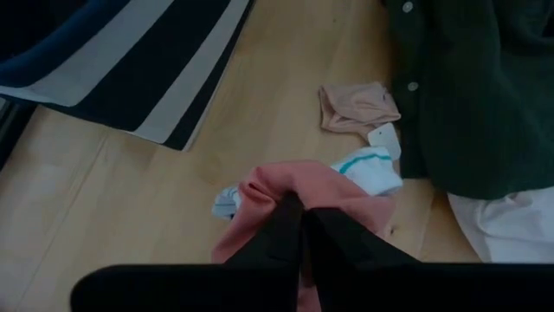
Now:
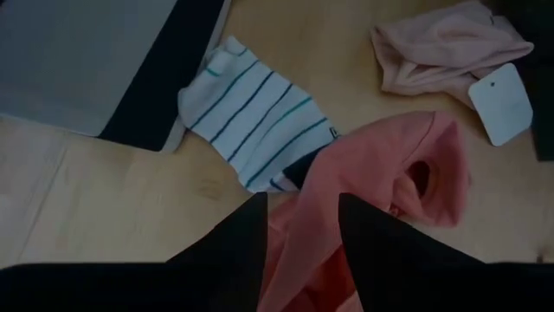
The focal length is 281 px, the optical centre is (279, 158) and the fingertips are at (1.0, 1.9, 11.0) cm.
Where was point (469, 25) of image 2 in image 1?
[371, 99]
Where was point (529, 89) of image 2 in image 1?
[399, 138]
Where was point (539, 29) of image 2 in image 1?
[404, 107]
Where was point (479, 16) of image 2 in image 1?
[377, 94]
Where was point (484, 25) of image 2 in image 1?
[378, 100]
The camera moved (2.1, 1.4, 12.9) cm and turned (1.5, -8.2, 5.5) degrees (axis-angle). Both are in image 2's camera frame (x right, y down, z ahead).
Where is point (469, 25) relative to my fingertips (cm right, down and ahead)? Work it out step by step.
Match in image 1: (371, 99)
Lens distortion: small
With the camera's turn undone = (371, 99) rotated by (-1.5, 8.2, -5.5) degrees = (411, 92)
Shift in y = 92 − 25 = 67 px
Pixels from centre = 92 − 158 = -66 px
Depth = (focal length × move down − pixels from centre × move ahead) ÷ shift = (281 × 1.4 − (-66) × 12.9) ÷ 67 = (393.4 − (-851.4)) ÷ 67 = 1244.8 ÷ 67 = 18.6 cm
Right of the camera ≈ 12.8 cm
Down from the camera ≈ -8.9 cm
From the fingertips = (right, down, depth) − fingertips = (12.8, -8.9, 18.6) − (1.0, 1.9, 11.0) = (11.8, -10.8, 7.6) cm
Would the fingertips close on that exact spot? no
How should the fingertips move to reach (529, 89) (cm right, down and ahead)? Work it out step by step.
Match in image 1: (399, 138)
Lens distortion: small
With the camera's turn undone = (399, 138) rotated by (-1.5, 8.2, -5.5) degrees = (447, 130)
Shift in x = 447 − 529 = -82 px
Pixels from centre = 447 − 279 = 168 px
Depth = (focal length × move right − pixels from centre × move ahead) ÷ shift = (281 × 2.1 − 168 × 12.9) ÷ (-82) = (590.1 − 2167.2) ÷ (-82) = -1577.1 ÷ (-82) = 19.2 cm
Right of the camera ≈ 17.3 cm
Down from the camera ≈ -4.8 cm
From the fingertips = (right, down, depth) − fingertips = (17.3, -4.8, 19.2) − (1.0, 1.9, 11.0) = (16.3, -6.7, 8.2) cm
Would the fingertips close on that exact spot? no
